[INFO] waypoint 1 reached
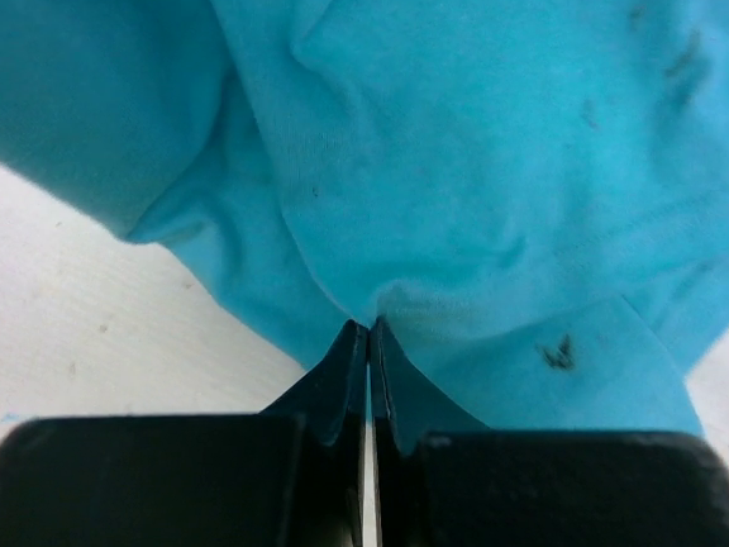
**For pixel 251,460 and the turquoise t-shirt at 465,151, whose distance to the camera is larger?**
The turquoise t-shirt at 465,151.

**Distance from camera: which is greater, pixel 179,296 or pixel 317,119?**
Pixel 179,296.

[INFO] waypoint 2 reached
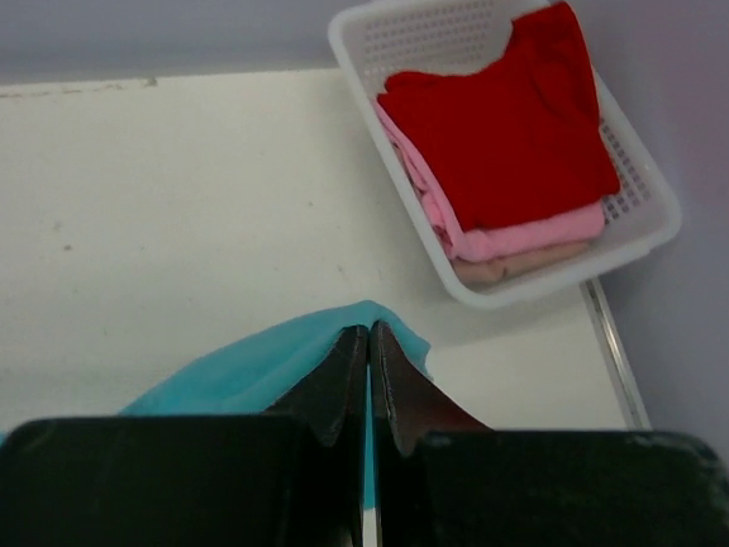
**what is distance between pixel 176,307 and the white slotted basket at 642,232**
47.5 centimeters.

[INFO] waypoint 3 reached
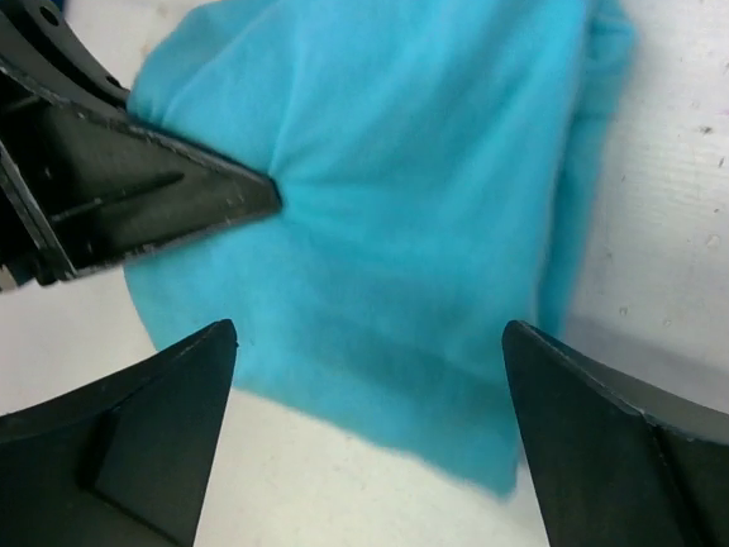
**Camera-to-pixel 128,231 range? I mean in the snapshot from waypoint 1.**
14.8 centimeters.

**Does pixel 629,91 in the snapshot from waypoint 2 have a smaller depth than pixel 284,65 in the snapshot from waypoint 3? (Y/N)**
N.

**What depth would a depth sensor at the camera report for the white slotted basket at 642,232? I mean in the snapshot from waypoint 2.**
50.1 centimeters.

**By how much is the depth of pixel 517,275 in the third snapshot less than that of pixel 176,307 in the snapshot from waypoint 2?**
32.0 centimeters.

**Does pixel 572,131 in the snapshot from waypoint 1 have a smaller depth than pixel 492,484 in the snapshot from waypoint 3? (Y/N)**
Y.

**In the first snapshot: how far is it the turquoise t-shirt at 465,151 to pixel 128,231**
10.3 centimeters.

